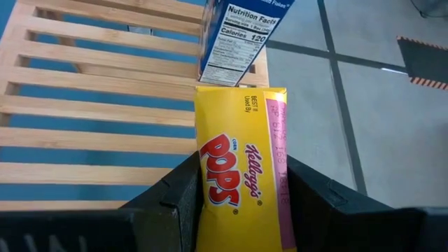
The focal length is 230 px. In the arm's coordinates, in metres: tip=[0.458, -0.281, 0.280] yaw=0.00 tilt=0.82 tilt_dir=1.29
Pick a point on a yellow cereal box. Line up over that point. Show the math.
Yellow cereal box: at (242, 174)
Where the gripper would land: (244, 163)
Error right in the image ~ -0.010 m
Error up in the image ~ -0.010 m
Image right, in the arm's axes = (cos(yaw), sin(yaw)) = (cos(0.00), sin(0.00)) = (1.000, 0.000)
Image up, in the arm's axes = (-sin(yaw), cos(yaw)) = (0.000, 1.000)
Move = error right * image right + error up * image up = -0.010 * (1.000, 0.000) + (-0.010) * (0.000, 1.000) = (-0.010, -0.010) m
Target = tip + move = (0.458, -0.281) + (-0.010, -0.010) = (0.448, -0.291) m
Length of the move = sqrt((-0.010)**2 + (-0.010)**2) = 0.014 m
Lined up already (within 0.02 m)? 0.014 < 0.02, so yes
